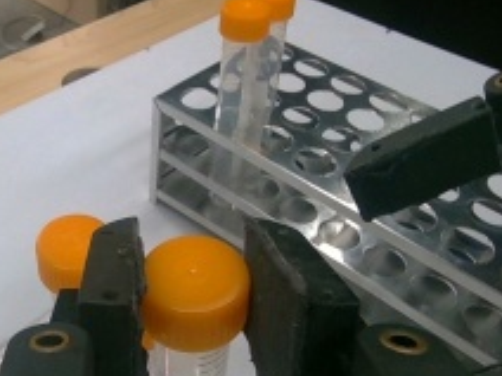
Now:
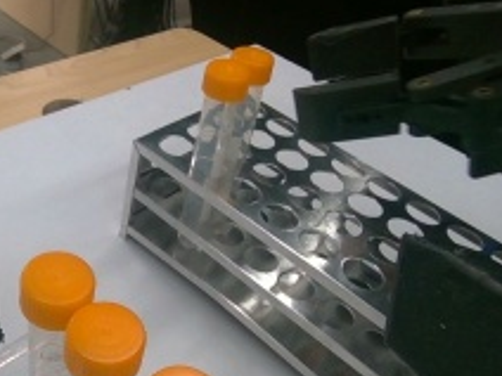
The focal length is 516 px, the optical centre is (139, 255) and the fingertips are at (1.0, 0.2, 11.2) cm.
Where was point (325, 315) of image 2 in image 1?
[374, 264]
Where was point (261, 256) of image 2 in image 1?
[300, 207]
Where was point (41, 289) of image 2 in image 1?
[58, 255]
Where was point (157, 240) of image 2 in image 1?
[189, 201]
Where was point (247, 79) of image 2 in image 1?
[268, 15]
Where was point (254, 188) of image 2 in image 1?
[286, 135]
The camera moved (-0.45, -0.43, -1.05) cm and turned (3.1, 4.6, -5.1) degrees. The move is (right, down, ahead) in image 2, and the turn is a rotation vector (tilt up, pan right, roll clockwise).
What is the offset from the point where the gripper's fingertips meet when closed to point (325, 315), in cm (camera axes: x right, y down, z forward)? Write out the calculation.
In image 1: (374, 264)
Lens distortion: small
Corrected for the turn = (374, 264) rotated by (-3.1, -4.6, 5.1) degrees = (324, 310)
Parallax in y = 310 - 315 = -5 px, too small to triangulate
Depth by eye ~ 24.6 cm
Right of the camera = (x - centre x) * depth / focal length = (325 - 139) * 24.6 / 516 = 8.9 cm
Down from the camera = (y - centre y) * depth / focal length = (315 - 255) * 24.6 / 516 = 2.9 cm
From the fingertips = (right, down, depth) - fingertips = (8.9, 2.9, 24.6) - (1.0, 0.2, 11.2) = (7.9, 2.7, 13.4) cm
If I closed now, would that point be between the fingertips? no
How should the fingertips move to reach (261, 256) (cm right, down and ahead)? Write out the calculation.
In image 1: (300, 207)
Lens distortion: small
Corrected for the turn = (300, 207) rotated by (-3.1, -4.6, 5.1) degrees = (258, 248)
Parallax in y = 248 - 256 = -8 px, too small to triangulate
Depth by eye ~ 26.6 cm
Right of the camera = (x - centre x) * depth / focal length = (261 - 139) * 26.6 / 516 = 6.3 cm
Down from the camera = (y - centre y) * depth / focal length = (256 - 255) * 26.6 / 516 = 0.1 cm
From the fingertips = (right, down, depth) - fingertips = (6.3, 0.1, 26.6) - (1.0, 0.2, 11.2) = (5.3, -0.1, 15.4) cm
If I closed now, would that point be between the fingertips? no
